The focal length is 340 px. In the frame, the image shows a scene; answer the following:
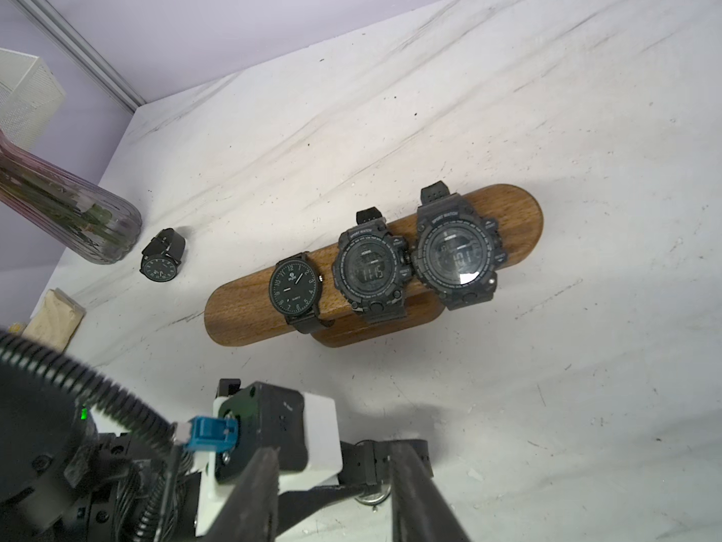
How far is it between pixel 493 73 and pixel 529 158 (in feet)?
0.389

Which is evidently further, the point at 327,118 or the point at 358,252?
the point at 327,118

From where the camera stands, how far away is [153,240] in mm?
449

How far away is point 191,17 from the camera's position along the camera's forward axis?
0.559 meters

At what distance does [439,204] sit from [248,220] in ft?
0.939

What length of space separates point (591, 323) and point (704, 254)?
0.082 metres

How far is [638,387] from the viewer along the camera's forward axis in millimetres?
235

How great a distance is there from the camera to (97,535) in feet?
0.512

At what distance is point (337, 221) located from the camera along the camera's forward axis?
37.7 cm

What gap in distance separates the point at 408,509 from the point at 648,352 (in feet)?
0.797

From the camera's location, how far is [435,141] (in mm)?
375

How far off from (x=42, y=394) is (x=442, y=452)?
0.238 metres

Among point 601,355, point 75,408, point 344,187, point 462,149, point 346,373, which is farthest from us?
point 344,187

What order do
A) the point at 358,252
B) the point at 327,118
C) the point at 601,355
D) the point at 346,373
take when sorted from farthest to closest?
1. the point at 327,118
2. the point at 346,373
3. the point at 601,355
4. the point at 358,252

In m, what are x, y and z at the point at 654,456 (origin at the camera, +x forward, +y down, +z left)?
(0.219, 0.103, -0.173)

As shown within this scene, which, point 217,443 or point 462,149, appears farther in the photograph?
point 462,149

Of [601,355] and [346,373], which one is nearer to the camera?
[601,355]

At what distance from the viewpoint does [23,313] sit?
21.09 inches

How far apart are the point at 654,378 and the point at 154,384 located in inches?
17.67

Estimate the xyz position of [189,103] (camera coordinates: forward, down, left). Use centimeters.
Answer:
(62.5, -30.1, 33.0)

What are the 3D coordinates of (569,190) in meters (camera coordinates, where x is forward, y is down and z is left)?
(0.304, -0.063, -0.173)

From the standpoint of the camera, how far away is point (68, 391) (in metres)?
0.117

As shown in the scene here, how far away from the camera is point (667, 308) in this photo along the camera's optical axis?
0.248 metres
